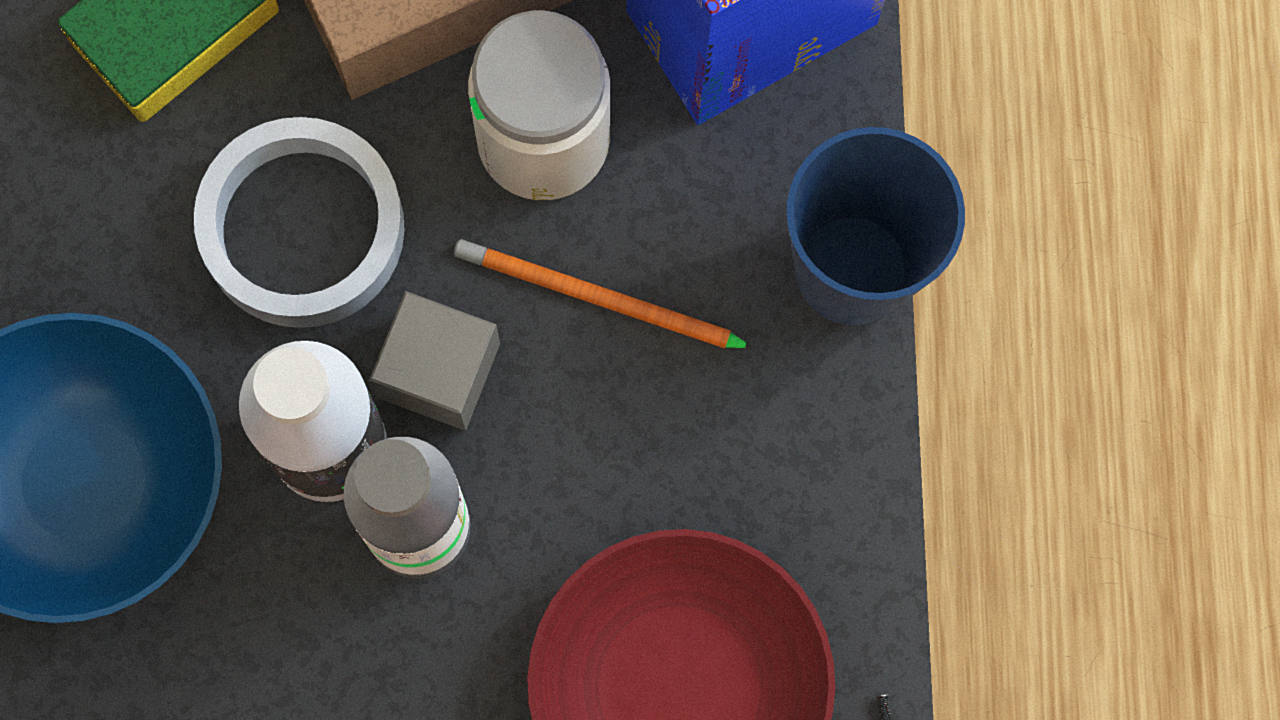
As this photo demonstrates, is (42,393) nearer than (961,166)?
Yes

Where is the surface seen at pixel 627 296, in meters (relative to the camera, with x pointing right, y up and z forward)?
(-0.006, 0.030, 1.143)

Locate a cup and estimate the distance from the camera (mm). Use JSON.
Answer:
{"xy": [872, 222], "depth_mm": 1155}

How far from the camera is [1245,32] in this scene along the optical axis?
196.1cm

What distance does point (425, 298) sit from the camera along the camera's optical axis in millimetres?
1103

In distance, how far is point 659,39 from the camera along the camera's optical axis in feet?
3.75

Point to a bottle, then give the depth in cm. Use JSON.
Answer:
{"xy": [309, 416], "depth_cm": 99.5}

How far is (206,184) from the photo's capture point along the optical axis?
1133mm

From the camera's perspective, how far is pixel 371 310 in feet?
3.76

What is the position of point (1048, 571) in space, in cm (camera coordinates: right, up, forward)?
(31.5, -16.3, 186.7)

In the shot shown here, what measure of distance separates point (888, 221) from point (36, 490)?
1.367ft

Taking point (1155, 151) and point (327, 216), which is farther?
point (1155, 151)

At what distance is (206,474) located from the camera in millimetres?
1098

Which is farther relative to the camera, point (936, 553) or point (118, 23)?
point (936, 553)

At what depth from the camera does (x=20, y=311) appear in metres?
1.14

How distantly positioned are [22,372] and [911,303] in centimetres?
41.6

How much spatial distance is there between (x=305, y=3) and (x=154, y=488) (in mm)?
246

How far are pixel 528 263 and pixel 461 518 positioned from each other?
14.3 cm

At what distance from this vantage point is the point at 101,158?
1.16m
